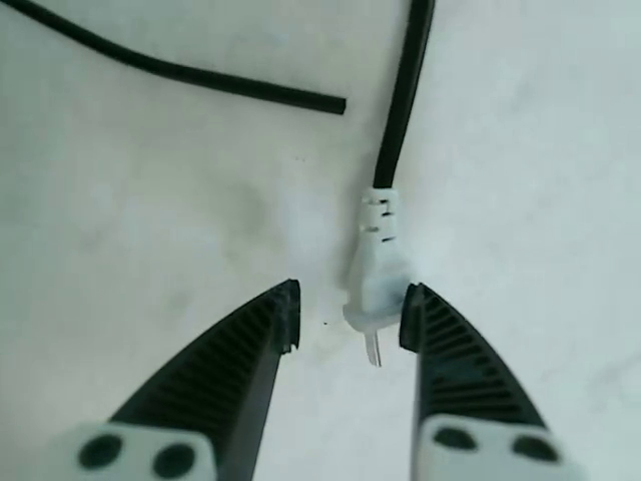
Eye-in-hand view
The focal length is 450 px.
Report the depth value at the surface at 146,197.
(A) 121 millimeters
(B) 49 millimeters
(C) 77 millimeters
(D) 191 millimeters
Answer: (A) 121 millimeters
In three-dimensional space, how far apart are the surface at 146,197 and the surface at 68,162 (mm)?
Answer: 21 millimeters
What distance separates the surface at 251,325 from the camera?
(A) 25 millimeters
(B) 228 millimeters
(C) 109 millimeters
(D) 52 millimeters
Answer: (C) 109 millimeters
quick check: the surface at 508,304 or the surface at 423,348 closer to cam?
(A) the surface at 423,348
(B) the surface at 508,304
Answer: (A) the surface at 423,348
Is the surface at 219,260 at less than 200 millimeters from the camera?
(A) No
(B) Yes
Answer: (B) Yes
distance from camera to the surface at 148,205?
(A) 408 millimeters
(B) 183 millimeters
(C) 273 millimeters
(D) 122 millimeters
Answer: (D) 122 millimeters
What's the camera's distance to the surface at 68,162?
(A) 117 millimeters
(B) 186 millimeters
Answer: (A) 117 millimeters
